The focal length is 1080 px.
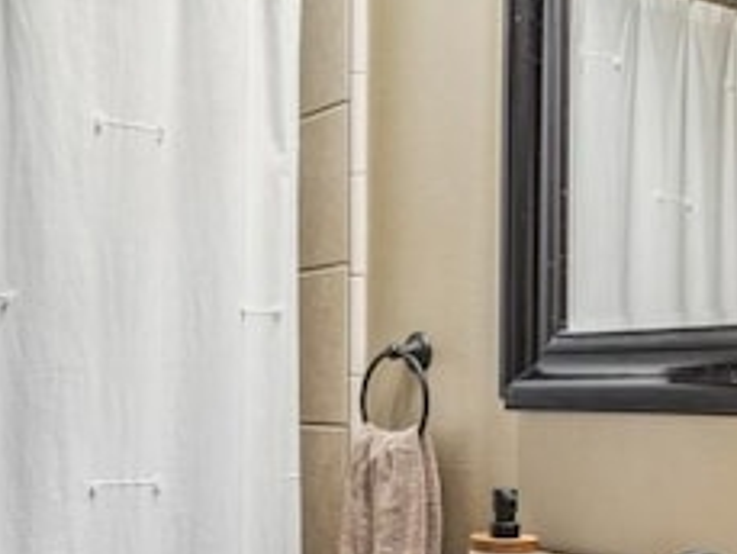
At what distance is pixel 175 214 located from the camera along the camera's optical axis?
1.52 m

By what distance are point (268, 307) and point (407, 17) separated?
46 cm

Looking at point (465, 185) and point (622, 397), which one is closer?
point (622, 397)

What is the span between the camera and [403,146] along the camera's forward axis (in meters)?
1.59

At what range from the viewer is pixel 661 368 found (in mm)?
1199

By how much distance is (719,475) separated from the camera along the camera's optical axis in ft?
3.76

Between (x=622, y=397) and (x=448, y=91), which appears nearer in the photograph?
(x=622, y=397)

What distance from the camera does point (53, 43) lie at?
56.2 inches

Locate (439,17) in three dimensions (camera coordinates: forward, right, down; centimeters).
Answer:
(155, 9, -35)

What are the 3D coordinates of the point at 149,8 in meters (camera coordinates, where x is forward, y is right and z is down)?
(1.52, -0.31, -0.37)

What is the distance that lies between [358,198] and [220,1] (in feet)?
1.14

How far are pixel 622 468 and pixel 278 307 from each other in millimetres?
580

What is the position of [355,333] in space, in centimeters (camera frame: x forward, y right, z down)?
(163, -2, 9)

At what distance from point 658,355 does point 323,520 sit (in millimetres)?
671

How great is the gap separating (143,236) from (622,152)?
624mm

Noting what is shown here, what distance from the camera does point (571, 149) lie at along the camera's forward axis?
1347 millimetres

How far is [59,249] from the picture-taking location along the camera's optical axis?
1398 mm

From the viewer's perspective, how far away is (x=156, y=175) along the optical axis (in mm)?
1497

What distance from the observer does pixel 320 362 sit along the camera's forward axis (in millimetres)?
1694

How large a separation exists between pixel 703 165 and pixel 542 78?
0.77 ft
